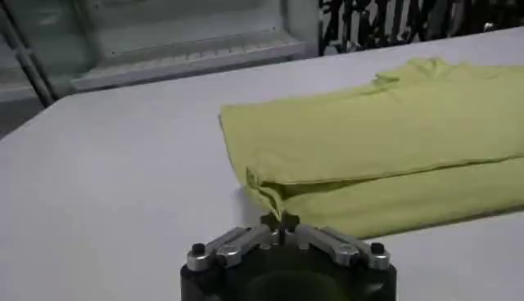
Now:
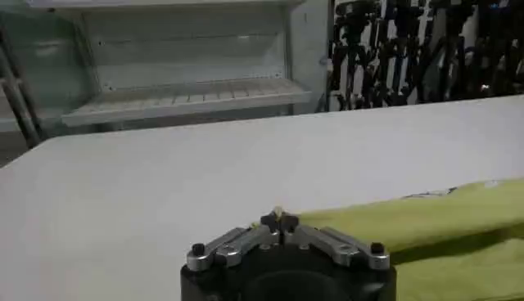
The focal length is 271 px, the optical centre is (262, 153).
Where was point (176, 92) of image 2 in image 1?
[176, 52]
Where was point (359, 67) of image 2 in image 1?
[354, 13]
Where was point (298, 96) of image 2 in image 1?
[294, 47]
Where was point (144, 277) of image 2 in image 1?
[146, 183]
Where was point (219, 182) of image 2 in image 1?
[206, 121]
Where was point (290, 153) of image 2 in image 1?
[269, 96]
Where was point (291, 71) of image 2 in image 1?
[286, 23]
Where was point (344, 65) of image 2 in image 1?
[340, 12]
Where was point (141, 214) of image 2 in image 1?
[143, 146]
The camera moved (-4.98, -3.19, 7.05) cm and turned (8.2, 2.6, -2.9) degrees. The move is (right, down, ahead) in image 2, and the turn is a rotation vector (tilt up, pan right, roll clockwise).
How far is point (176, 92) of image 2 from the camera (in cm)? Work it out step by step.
Same point in image 1: (176, 52)
Lens distortion: small
With the camera's turn undone = (176, 52) rotated by (-8.2, -2.6, 2.9) degrees = (170, 89)
Parallax in x = 170 - 176 = -6 px, too small to triangulate
Estimated depth ~ 115.4 cm
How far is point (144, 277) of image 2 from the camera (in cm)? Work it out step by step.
Same point in image 1: (146, 183)
Lens distortion: small
With the camera's turn undone = (146, 183) rotated by (-8.2, -2.6, 2.9) degrees = (125, 218)
Parallax in y = 218 - 277 = -59 px
Pixels from centre = 218 - 153 = 65 px
Depth = (focal length * move down - pixels from centre * move ahead) / parallax = (271 * (-3.19) - 65 * 7.05) / (-59) = (-864.49 - 458.25) / (-59) = -1322.74 / (-59) = 22.4 cm
